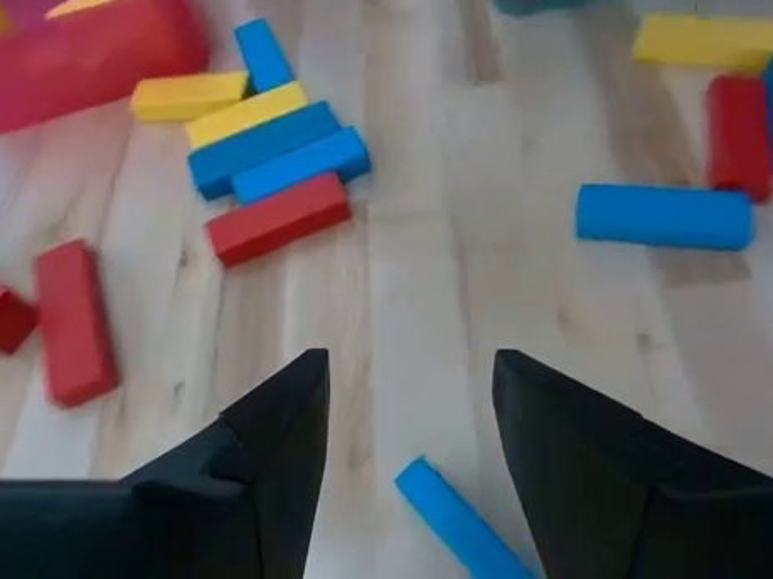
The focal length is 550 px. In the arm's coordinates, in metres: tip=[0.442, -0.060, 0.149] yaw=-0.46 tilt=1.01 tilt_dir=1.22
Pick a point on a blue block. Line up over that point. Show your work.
Blue block: pixel (453, 520)
Spot straight below the gripper: (445, 513)
Offset right in the picture: about 0.002 m
Offset up in the picture: about -0.002 m
Picture right, in the arm's axes = (cos(yaw), sin(yaw)) = (cos(-0.46), sin(-0.46)) = (0.896, -0.444)
Picture up, in the arm's axes = (-sin(yaw), cos(yaw)) = (0.444, 0.896)
Move = offset right * picture right + offset up * picture up = 0.002 * (0.896, -0.444) + (-0.002) * (0.444, 0.896) = (0.001, -0.003) m
Goal = tip + move = (0.442, -0.060) + (0.001, -0.003) = (0.443, -0.063) m
Distance to move = sqrt(0.001^2 + (-0.003)^2) = 0.003 m
Lined up before moving (within 0.02 m)? 0.003 < 0.02, so yes
